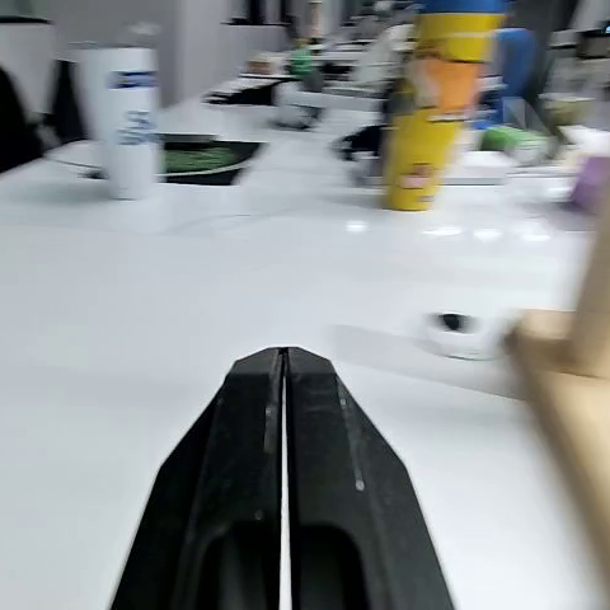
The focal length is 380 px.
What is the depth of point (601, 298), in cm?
20.5
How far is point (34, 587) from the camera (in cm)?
15.2
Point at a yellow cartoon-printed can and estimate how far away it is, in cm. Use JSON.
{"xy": [455, 28], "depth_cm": 37.5}
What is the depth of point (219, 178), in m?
0.599
